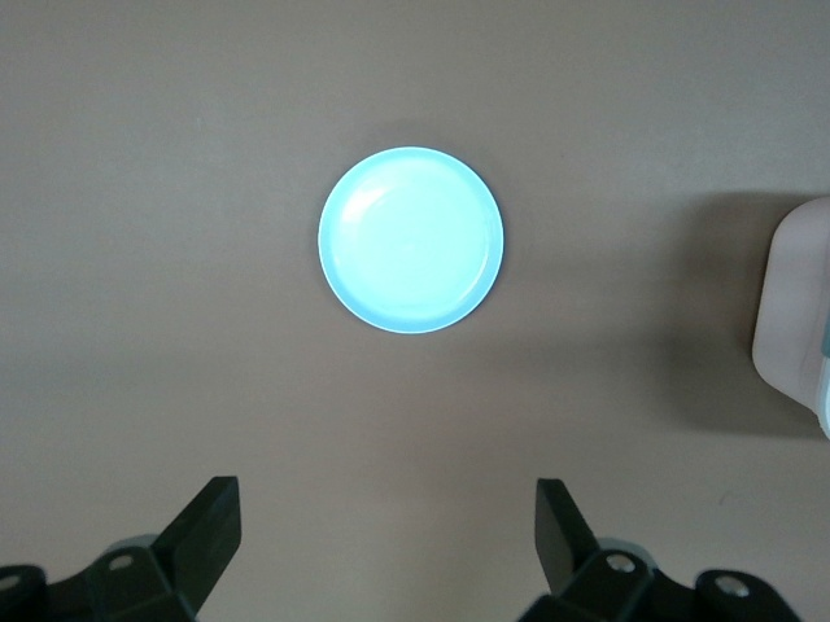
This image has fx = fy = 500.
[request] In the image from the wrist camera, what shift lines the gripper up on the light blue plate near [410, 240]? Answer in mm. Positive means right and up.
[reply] +1, +109
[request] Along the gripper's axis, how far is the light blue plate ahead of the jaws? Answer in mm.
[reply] 360
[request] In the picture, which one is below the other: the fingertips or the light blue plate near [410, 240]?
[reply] the fingertips
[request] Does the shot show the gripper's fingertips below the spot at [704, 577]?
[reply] no
